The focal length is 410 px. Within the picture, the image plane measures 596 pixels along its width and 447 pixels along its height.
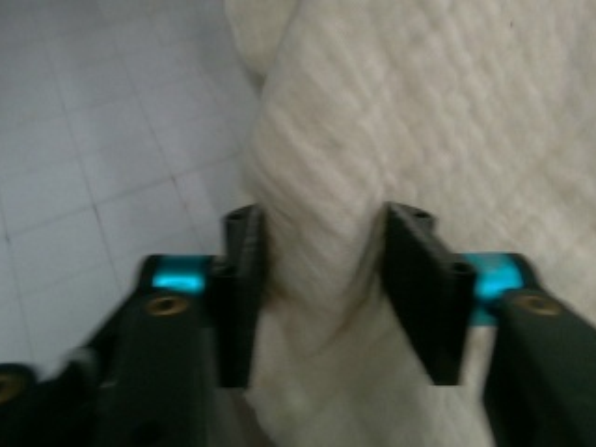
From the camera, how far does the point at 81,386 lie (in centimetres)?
5.5

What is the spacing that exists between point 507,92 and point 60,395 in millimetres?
173

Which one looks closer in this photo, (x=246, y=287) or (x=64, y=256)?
(x=246, y=287)

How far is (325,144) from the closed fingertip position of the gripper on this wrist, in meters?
0.032

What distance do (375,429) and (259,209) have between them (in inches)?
2.25

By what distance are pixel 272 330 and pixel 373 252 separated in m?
0.032

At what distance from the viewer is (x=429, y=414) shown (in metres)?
0.088

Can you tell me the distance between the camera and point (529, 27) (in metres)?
0.171

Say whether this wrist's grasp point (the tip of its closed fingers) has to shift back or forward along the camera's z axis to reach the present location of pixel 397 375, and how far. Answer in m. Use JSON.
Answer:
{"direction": "back", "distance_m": 0.021}

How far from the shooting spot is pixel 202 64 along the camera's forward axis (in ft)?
0.488

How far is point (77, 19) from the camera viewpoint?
15.4cm

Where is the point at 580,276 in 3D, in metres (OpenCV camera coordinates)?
(0.079, 0.015, 0.116)

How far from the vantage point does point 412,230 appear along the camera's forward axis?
0.290 ft

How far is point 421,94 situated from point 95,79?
117 mm

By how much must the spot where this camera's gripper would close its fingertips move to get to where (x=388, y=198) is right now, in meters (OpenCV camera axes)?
(0.022, -0.014, 0.008)

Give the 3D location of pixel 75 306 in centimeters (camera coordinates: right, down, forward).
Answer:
(-5.8, 2.2, 10.4)

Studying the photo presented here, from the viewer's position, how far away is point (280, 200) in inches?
4.32

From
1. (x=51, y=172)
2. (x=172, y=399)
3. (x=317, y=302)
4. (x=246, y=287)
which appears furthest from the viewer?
(x=51, y=172)

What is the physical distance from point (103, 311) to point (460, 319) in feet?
0.281

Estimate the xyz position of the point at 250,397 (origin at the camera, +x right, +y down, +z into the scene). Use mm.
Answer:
(-10, 38, 88)

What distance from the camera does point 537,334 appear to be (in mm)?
63

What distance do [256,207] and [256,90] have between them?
0.179 feet

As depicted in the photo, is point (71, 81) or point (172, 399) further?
point (71, 81)

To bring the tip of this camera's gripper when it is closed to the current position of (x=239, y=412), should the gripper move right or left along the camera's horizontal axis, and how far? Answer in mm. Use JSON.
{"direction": "left", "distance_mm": 17}

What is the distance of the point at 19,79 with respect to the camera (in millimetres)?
138

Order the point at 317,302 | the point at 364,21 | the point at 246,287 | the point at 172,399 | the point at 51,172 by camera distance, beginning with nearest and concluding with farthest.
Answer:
the point at 172,399 → the point at 246,287 → the point at 317,302 → the point at 51,172 → the point at 364,21
